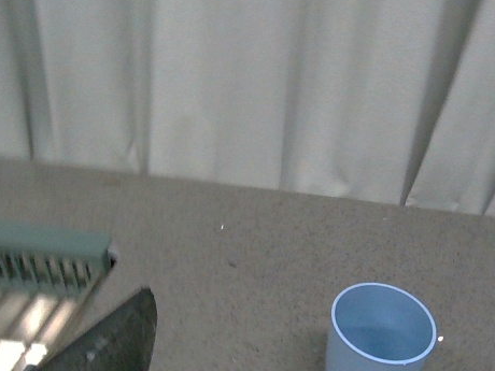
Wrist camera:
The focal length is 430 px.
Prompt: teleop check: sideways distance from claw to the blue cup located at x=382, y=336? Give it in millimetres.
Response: Right: 75 millimetres

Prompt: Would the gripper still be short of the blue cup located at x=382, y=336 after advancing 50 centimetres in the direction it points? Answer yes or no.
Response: No

